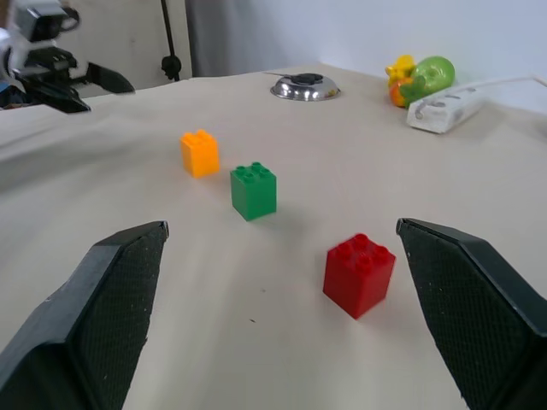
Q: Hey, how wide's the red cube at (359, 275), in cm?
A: approx. 5.1 cm
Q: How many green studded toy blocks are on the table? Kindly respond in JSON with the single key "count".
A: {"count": 1}
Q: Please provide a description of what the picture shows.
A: The picture shows a pale tabletop with red, green and orange toy blocks between two dark gripper fingers, with a silver round object, colourful toy-like items and a white power strip in the background and part of a robotic device at the upper left.
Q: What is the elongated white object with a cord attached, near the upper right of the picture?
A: It appears to be a power strip.
